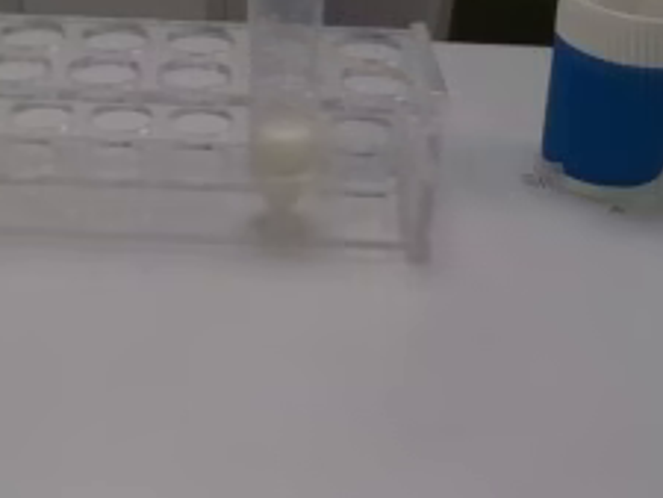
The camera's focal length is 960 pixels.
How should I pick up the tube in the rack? Gently, keeping it upright
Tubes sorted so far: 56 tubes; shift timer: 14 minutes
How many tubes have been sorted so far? 56 tubes
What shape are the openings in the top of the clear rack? They are round, though they look oval from this angle.
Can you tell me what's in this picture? A clear plastic rack holding a tube with some pale yellowish material at the bottom stands on a white surface, with a blue and white container off to the right.
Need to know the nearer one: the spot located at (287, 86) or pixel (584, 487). pixel (584, 487)
